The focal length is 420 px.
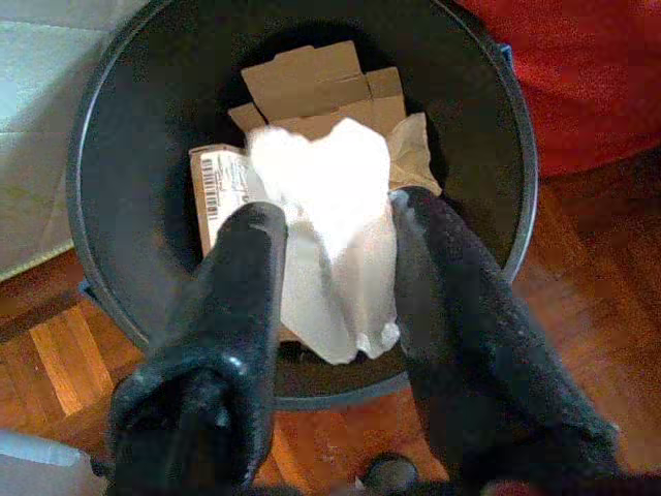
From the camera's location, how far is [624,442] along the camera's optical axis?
0.500m

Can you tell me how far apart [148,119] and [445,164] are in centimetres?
24.2

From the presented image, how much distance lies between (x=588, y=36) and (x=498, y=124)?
0.224 feet

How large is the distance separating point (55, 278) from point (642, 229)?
2.579ft

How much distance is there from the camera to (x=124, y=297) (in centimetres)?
26.6

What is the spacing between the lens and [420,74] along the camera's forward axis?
0.315m

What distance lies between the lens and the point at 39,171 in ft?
1.192

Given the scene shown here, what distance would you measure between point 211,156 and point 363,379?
0.233 m

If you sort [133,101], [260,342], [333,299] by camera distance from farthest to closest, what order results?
[133,101]
[333,299]
[260,342]

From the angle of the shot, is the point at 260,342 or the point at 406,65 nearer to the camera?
the point at 260,342

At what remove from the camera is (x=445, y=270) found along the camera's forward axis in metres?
0.065

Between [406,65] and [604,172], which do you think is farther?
[604,172]

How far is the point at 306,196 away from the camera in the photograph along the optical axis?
3.87 inches

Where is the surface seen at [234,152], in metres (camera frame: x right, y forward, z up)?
(-0.085, 0.383, 0.084)

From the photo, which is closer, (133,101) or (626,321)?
(133,101)

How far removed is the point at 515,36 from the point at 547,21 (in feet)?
0.062

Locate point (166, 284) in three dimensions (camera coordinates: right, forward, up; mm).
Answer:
(-127, 329, -33)

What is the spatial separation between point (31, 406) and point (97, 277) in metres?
0.461

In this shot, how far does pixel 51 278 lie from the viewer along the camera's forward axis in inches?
22.43

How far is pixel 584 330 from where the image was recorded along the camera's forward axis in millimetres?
516

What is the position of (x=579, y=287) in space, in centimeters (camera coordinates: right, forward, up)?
(32.4, 52.2, -5.6)

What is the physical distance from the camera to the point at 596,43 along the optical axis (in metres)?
0.251

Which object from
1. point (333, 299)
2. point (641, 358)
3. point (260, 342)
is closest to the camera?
point (260, 342)
